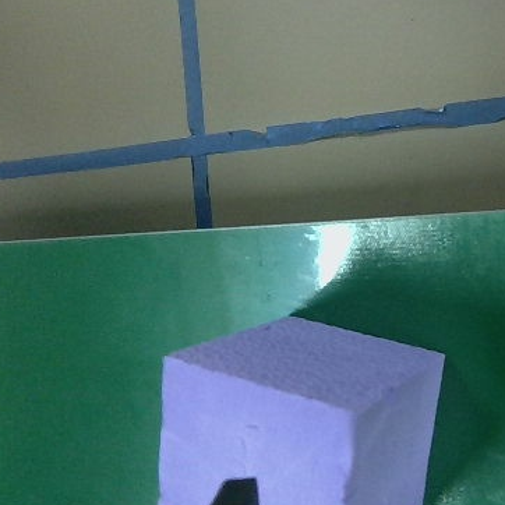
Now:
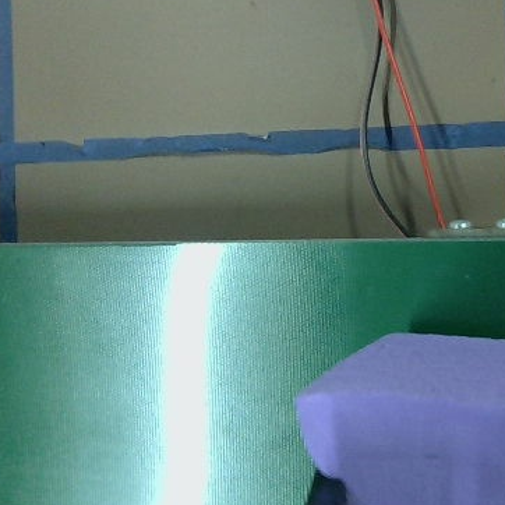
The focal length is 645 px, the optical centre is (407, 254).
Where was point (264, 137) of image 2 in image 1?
[440, 110]
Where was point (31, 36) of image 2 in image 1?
[214, 32]
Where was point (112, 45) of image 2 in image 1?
[288, 32]
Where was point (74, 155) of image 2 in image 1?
[259, 142]
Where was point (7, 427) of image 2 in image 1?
hidden
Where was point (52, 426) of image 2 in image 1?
hidden
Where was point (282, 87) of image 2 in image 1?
[456, 57]
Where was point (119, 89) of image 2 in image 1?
[297, 75]
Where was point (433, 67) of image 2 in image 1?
out of view
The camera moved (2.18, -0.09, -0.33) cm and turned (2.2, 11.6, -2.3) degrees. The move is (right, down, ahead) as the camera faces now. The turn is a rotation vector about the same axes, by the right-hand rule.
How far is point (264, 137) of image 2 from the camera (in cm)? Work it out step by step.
Match in image 1: (440, 110)
Lens distortion: small
With the camera's turn undone = (440, 110) rotated by (-2.2, -11.6, 2.3) degrees = (314, 133)
Parallax in x = 314 − 264 = 50 px
Pixels from centre = 314 − 407 = -93 px
Depth = (focal length × move right − pixels from centre × move ahead) / parallax = (645 × 2.18 − (-93) × (-0.33)) / 50 = (1406.1 − 30.69) / 50 = 1375.41 / 50 = 27.5 cm
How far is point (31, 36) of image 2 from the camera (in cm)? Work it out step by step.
Match in image 1: (214, 32)
Lens distortion: small
With the camera's turn undone = (214, 32) rotated by (-2.2, -11.6, 2.3) degrees = (74, 31)
Parallax in x = 74 − 31 = 43 px
Pixels from centre = 74 − 407 = -333 px
Depth = (focal length × move right − pixels from centre × move ahead) / parallax = (645 × 2.18 − (-333) × (-0.33)) / 43 = (1406.1 − 109.89) / 43 = 1296.21 / 43 = 30.1 cm
